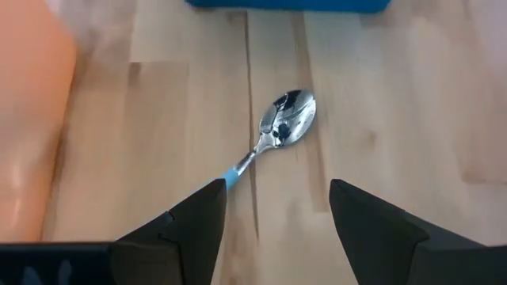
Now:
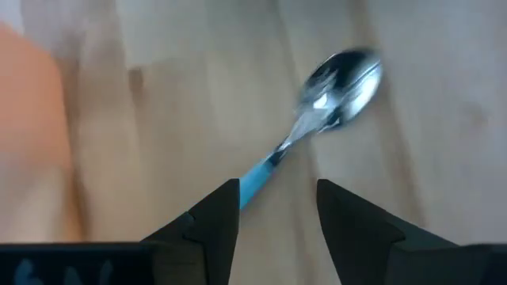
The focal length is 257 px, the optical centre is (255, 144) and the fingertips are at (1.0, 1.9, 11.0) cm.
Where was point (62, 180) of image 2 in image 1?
[51, 132]
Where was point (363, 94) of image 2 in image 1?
[302, 122]
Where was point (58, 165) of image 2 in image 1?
[52, 119]
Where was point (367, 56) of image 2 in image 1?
[305, 92]
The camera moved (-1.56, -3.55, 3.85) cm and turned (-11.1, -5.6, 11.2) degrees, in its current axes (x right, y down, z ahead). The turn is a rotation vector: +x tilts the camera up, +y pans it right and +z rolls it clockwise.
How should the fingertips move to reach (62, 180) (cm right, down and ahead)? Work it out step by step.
Match in image 1: (51, 132)
Lens distortion: small
Corrected for the turn = (51, 132) rotated by (11.1, 5.6, -11.2) degrees = (84, 120)
Shift in y = 120 − 180 = -60 px
Pixels from centre = 120 − 144 = -24 px
Depth = (focal length × move down − pixels from centre × move ahead) / shift = (257 × (-3.55) − (-24) × 3.85) / (-60) = (-912.35 − (-92.4)) / (-60) = -819.95 / (-60) = 13.7 cm
Right of the camera = (x − centre x) × depth / focal length = (62 − 255) × 13.7 / 257 = -10.3 cm
Down from the camera = (y − centre y) × depth / focal length = (180 − 144) × 13.7 / 257 = 1.9 cm
From the fingertips = (right, down, depth) − fingertips = (-10.3, 1.9, 13.7) − (1.0, 1.9, 11.0) = (-11.3, 0.0, 2.7) cm
If I closed now, would that point be between the fingertips? no
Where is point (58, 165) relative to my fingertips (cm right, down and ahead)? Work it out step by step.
Match in image 1: (52, 119)
Lens distortion: small
Corrected for the turn = (52, 119) rotated by (11.1, 5.6, -11.2) degrees = (80, 107)
Shift in y = 107 − 165 = -58 px
Pixels from centre = 107 − 144 = -37 px
Depth = (focal length × move down − pixels from centre × move ahead) / shift = (257 × (-3.55) − (-37) × 3.85) / (-58) = (-912.35 − (-142.45)) / (-58) = -769.9 / (-58) = 13.3 cm
Right of the camera = (x − centre x) × depth / focal length = (58 − 255) × 13.3 / 257 = -10.2 cm
Down from the camera = (y − centre y) × depth / focal length = (165 − 144) × 13.3 / 257 = 1.1 cm
From the fingertips = (right, down, depth) − fingertips = (-10.2, 1.1, 13.3) − (1.0, 1.9, 11.0) = (-11.2, -0.8, 2.3) cm
If I closed now, would that point be between the fingertips? no
